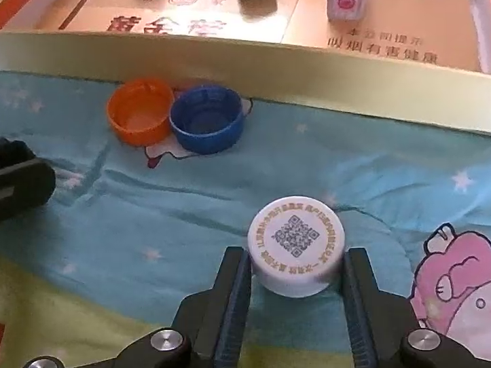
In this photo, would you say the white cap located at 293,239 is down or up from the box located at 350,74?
down
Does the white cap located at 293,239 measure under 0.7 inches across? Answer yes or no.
no
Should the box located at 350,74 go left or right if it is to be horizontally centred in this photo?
left
